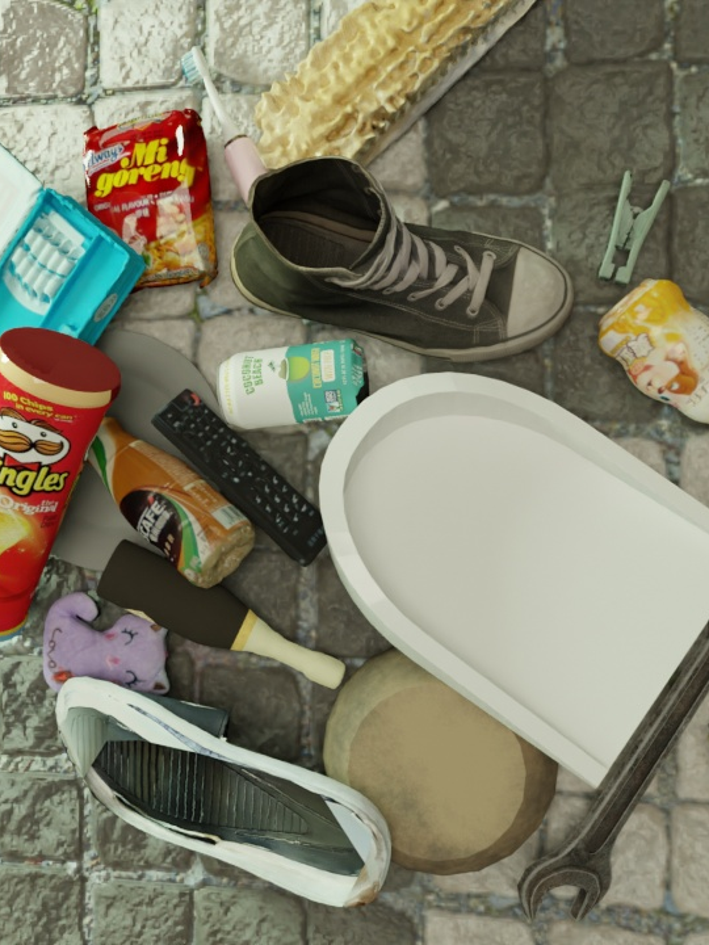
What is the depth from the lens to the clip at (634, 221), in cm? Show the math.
Opposite edges: (632, 171), (600, 279)
True span across the line of sight: about 7.6 cm
Apparent span = sqrt((632 - 600)^2 + (279 - 171)^2) = 113 px
Focal length: about 1200 px
Distance = focal length * true span / apparent span = 1200 * 7.6 / 113 = 80.7 cm
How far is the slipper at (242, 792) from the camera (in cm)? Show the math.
Opposite edges: (56, 720), (390, 857)
True span across the line of sight: about 25.1 cm
Apparent span = sqrt((390 - 56)^2 + (857 - 720)^2) = 361 px
Distance = focal length * true span / apparent span = 1200 * 25.1 / 361 = 83.4 cm
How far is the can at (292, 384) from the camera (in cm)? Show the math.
Opposite edges: (217, 395), (367, 376)
True span across the line of sight: about 10.7 cm
Apparent span = sqrt((367 - 217)^2 + (395 - 376)^2) = 151 px
Distance = focal length * true span / apparent span = 1200 * 10.7 / 151 = 85.0 cm
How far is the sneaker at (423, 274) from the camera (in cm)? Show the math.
Opposite edges: (247, 218), (571, 309)
True span across the line of sight: about 22.0 cm
Apparent span = sqrt((571 - 247)^2 + (309 - 218)^2) = 337 px
Distance = focal length * true span / apparent span = 1200 * 22.0 / 337 = 78.3 cm
